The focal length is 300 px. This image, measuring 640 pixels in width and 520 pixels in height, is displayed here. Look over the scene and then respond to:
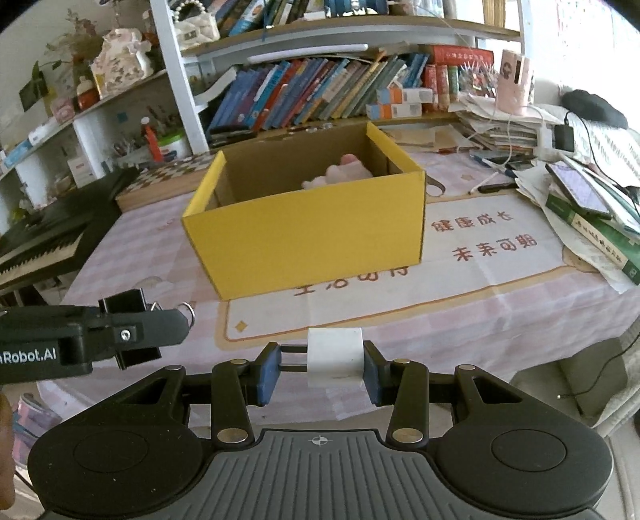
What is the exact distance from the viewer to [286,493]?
0.040 metres

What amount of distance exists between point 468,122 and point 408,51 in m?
0.305

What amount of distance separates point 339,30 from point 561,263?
2.485 ft

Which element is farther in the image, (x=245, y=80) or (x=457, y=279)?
(x=245, y=80)

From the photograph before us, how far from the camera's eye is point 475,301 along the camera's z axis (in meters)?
0.286

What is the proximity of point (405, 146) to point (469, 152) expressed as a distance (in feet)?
0.491

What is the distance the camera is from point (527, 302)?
271mm

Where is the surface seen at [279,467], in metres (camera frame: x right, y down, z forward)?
(-0.008, 0.035, 0.047)

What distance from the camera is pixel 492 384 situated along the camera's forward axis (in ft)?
0.237

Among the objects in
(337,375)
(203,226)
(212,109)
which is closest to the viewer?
(337,375)

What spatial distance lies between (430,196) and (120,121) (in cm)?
109.6

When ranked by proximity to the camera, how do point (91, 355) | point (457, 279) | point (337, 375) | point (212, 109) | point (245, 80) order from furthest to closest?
point (212, 109) → point (245, 80) → point (457, 279) → point (337, 375) → point (91, 355)

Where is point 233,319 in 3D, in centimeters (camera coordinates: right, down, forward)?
(-9.8, 4.7, 31.8)

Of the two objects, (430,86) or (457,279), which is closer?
(457,279)

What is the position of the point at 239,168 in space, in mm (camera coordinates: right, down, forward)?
(-128, -170, 436)

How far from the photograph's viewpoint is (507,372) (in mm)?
354

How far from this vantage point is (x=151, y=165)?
2.608 ft

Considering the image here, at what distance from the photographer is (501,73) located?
498 mm

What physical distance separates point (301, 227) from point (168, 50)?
0.637 m

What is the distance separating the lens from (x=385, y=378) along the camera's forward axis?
0.094 m

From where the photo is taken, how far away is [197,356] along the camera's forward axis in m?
0.286

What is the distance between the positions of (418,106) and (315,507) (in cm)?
85.0
